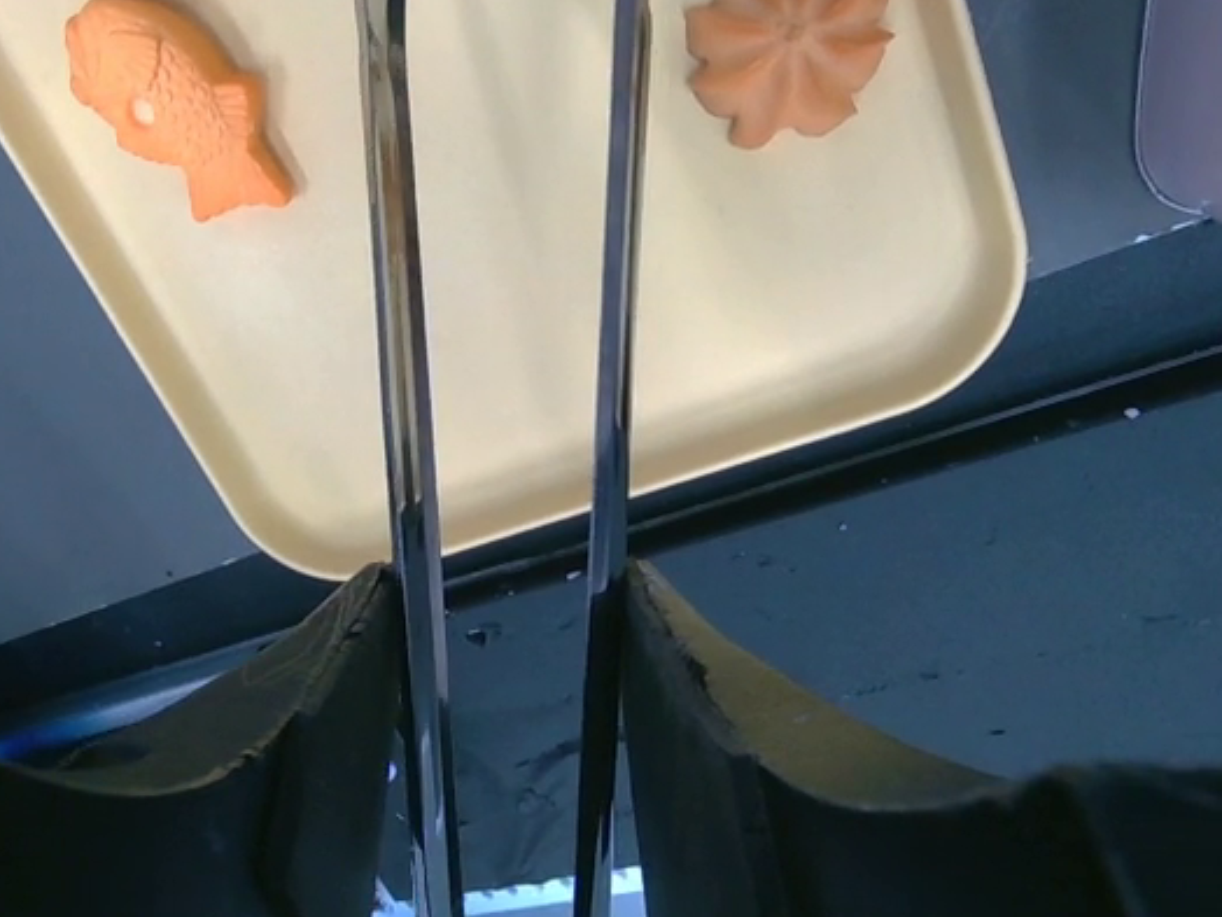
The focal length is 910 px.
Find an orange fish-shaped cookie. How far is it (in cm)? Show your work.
Pixel: (178, 103)
Opposite edges: (135, 154), (229, 57)
Size in the image = √((229 − 135)² + (154 − 57)²) = 135 px
Physical size ≈ 3.4 cm
Depth = focal length × physical size ÷ size in the image = 910 × 3.4 ÷ 135 = 22.9 cm
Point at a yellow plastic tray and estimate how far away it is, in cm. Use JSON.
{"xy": [770, 304], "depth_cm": 22.5}
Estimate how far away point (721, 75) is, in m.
0.20
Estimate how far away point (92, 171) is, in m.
0.25
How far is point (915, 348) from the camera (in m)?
0.22
